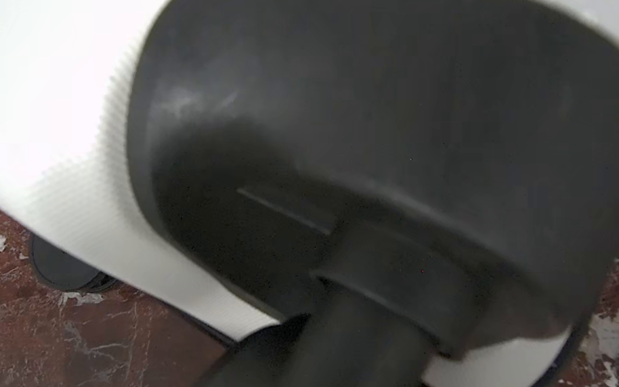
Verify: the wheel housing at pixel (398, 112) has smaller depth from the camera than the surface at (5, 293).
yep
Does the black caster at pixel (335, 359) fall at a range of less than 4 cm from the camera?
nope
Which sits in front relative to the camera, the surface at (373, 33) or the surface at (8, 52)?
the surface at (373, 33)
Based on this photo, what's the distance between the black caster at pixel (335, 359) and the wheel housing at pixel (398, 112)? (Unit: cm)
3 cm
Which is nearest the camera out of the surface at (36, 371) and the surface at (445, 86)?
the surface at (445, 86)
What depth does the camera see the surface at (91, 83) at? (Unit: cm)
9 cm
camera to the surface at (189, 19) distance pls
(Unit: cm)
8 cm
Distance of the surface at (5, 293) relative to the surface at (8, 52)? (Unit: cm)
31 cm
